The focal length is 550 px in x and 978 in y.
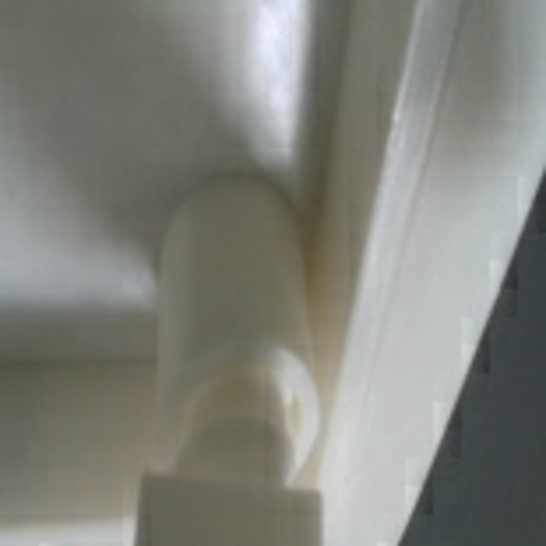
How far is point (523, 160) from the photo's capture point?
0.09m

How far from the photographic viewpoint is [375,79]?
92 mm

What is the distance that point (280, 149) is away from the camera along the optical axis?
0.381 feet

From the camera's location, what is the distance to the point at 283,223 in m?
0.12

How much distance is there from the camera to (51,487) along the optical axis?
0.12 metres

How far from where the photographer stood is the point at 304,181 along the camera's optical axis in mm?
120

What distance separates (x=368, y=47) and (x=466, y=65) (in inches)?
0.76

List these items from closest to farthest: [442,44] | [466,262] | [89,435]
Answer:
1. [442,44]
2. [466,262]
3. [89,435]

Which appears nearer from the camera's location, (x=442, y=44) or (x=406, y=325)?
(x=442, y=44)

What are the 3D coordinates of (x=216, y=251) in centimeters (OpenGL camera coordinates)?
(-1.1, 0.2, -11.2)

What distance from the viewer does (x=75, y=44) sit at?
0.10 metres

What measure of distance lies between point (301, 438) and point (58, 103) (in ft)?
0.20

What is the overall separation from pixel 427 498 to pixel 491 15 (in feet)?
0.45

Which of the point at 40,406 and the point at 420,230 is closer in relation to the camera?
the point at 420,230

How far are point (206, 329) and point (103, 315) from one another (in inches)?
1.42

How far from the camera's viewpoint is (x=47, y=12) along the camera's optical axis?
9.7 centimetres

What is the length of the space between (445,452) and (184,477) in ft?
0.36

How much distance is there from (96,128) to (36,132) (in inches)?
0.43

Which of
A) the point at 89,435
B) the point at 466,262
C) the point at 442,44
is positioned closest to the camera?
the point at 442,44

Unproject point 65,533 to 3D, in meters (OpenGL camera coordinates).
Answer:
(-0.046, -0.032, -0.122)

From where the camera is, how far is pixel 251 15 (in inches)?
4.03

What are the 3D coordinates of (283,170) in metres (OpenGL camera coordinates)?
(0.002, 0.012, -0.118)
